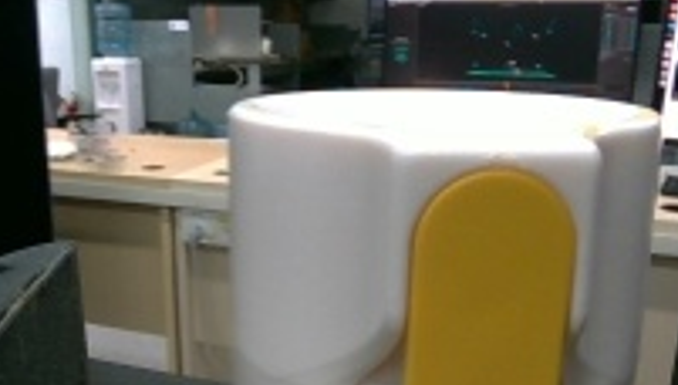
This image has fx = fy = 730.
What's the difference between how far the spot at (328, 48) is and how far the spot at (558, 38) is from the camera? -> 5.10 m.
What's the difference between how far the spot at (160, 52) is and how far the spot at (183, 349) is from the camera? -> 3.26 m.
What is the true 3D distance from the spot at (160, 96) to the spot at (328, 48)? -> 2.35 m.
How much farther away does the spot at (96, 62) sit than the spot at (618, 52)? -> 2.87 m.
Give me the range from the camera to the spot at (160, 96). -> 4.86 m.
